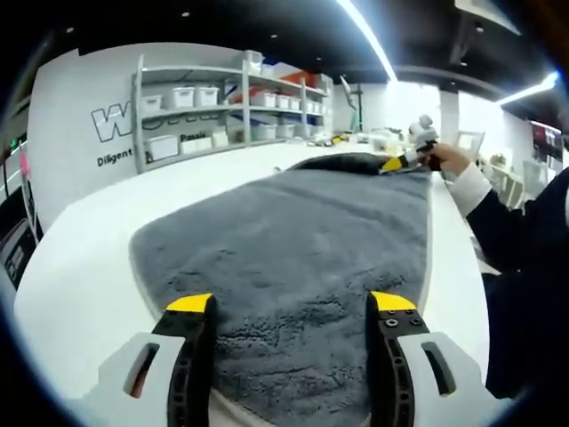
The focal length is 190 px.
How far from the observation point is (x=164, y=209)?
28.7cm

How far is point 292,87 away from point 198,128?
208.6 cm

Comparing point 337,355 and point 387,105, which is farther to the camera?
point 387,105

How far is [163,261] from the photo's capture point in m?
0.149

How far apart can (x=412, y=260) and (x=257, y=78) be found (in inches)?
129.67

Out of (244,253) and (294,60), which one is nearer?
(244,253)

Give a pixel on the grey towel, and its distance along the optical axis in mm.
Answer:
[293,258], 154 mm

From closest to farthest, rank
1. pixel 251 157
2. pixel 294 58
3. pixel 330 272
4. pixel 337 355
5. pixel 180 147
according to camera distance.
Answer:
pixel 337 355 < pixel 330 272 < pixel 251 157 < pixel 180 147 < pixel 294 58

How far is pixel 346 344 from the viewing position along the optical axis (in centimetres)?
7.7

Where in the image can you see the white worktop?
[80,267]

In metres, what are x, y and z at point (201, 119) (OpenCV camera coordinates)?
(-1.341, -1.447, 2.450)

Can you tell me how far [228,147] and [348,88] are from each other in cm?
176.0

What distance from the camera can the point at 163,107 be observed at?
165.6cm

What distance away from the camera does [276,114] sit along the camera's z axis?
3738mm

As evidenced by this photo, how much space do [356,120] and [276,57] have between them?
9.483 feet

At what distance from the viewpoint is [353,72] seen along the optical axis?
422.5cm

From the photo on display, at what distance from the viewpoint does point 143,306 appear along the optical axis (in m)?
0.103

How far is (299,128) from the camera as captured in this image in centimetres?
374.1

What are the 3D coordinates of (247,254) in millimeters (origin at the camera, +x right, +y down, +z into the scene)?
(-35, 36, 159)
